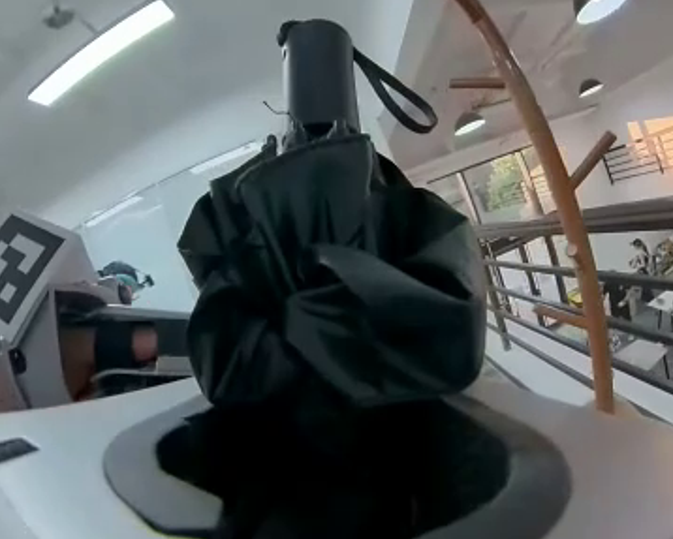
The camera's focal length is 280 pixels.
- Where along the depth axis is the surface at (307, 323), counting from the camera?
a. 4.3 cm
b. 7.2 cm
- b
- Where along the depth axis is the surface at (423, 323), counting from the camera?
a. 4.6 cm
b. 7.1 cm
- b
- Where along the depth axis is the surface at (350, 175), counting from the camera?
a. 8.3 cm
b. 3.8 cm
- a
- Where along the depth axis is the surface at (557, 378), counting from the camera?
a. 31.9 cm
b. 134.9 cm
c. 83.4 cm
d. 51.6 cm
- b
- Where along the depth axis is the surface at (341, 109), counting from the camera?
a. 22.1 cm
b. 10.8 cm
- b
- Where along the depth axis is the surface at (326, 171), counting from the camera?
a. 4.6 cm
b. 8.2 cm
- b
